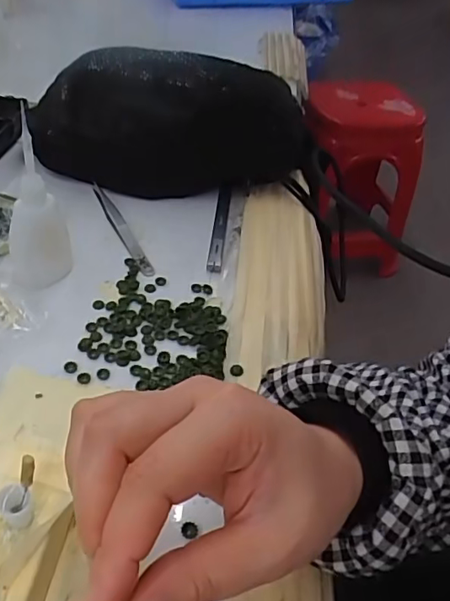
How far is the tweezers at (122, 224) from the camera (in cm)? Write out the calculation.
Opposite edges: (94, 184), (151, 276)
Real size across the line of sight ~ 9.1 cm
Apparent size = sqrt((151 - 94)**2 + (276 - 184)**2) = 108 px
Focal length ~ 530 px
Distance from the camera = focal length * real size / apparent size = 530 * 9.1 / 108 = 44.7 cm
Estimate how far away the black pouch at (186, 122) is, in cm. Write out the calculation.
Opposite edges: (28, 126), (306, 126)
Real size across the line of sight ~ 25.1 cm
Apparent size = 306 - 28 = 278 px
Distance from the camera = focal length * real size / apparent size = 530 * 25.1 / 278 = 47.9 cm
